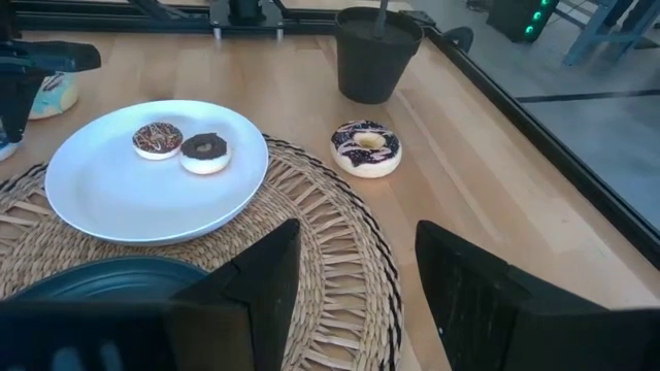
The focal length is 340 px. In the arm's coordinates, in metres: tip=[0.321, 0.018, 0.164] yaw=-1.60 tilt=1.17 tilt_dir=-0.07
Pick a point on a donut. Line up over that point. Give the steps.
Donut: pixel (54, 93)
Where the gripper would land: below the image
Offset right in the image ≈ -0.318 m
Offset up in the image ≈ 0.286 m
Image right, in the arm's axes = (cos(yaw), sin(yaw)) = (cos(-1.60), sin(-1.60)) = (-0.029, -1.000)
Image up, in the arm's axes = (-sin(yaw), cos(yaw)) = (1.000, -0.029)
Move = offset right × image right + offset up × image up = -0.318 × (-0.029, -1.000) + 0.286 × (1.000, -0.029) = (0.295, 0.310) m
Goal = tip + move = (0.321, 0.018) + (0.295, 0.310) = (0.616, 0.328) m
Length of the move = √(0.295² + 0.310²) = 0.428 m
Lined up before moving (within 0.02 m)? 0.428 ≥ 0.02, so no
